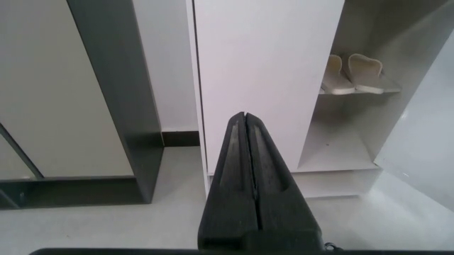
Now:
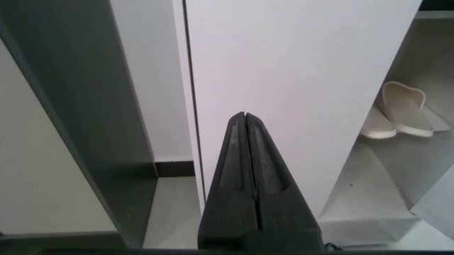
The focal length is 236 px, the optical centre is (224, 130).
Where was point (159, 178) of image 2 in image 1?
[165, 148]
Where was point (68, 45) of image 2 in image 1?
[104, 18]
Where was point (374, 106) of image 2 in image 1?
[341, 73]
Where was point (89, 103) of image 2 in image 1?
[117, 65]
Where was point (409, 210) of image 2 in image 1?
[373, 162]
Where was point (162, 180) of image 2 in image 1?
[168, 150]
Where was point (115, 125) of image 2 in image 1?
[133, 89]
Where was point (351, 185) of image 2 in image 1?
[327, 144]
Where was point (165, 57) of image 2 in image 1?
[173, 36]
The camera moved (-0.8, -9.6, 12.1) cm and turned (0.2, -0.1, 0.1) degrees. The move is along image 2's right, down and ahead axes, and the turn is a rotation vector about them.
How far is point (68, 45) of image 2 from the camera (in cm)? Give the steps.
In image 1: (104, 18)
Lens distortion: small
With the camera's turn undone = (104, 18) rotated by (-0.2, 0.1, -0.1) degrees = (105, 19)
Disparity in x = 105 - 68 = 37 px
Pixels from centre = 105 - 224 = -119 px
Depth = (focal length × move right - pixels from centre × move ahead) / disparity = (236 × (-0.8) - (-119) × 12.1) / 37 = (-188.8 - (-1439.9)) / 37 = 1251.1 / 37 = 33.8 cm
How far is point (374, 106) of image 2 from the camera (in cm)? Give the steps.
In image 1: (341, 73)
Lens distortion: small
With the camera's turn undone = (341, 73) rotated by (-0.2, 0.1, -0.1) degrees = (341, 74)
Disparity in x = 341 - 374 = -33 px
Pixels from centre = 341 - 224 = 117 px
Depth = (focal length × move right - pixels from centre × move ahead) / disparity = (236 × (-0.8) - 117 × 12.1) / (-33) = (-188.8 - 1415.7) / (-33) = -1604.5 / (-33) = 48.6 cm
